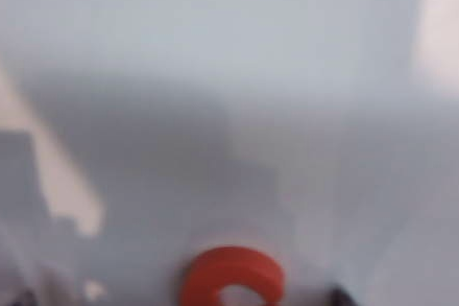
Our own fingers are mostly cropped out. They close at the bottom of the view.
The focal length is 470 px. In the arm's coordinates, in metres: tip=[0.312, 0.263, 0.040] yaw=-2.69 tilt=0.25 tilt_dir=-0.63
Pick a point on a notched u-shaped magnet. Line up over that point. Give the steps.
Notched u-shaped magnet: pixel (222, 266)
Where the gripper would land: (190, 287)
Gap right in the image ≈ 0.007 m
Gap up in the image ≈ 0.005 m
Image right, in the arm's axes = (cos(yaw), sin(yaw)) = (cos(-2.69), sin(-2.69)) = (-0.900, -0.436)
Image up, in the arm's axes = (-sin(yaw), cos(yaw)) = (0.436, -0.900)
Move = gap right × image right + gap up × image up = 0.007 × (-0.900, -0.436) + 0.005 × (0.436, -0.900) = (-0.004, -0.008) m
Goal = tip + move = (0.312, 0.263) + (-0.004, -0.008) = (0.308, 0.255) m
Length of the move = √((-0.004)² + (-0.008)²) = 0.009 m
Lined up before moving (within 0.02 m)? 0.009 < 0.02, so yes
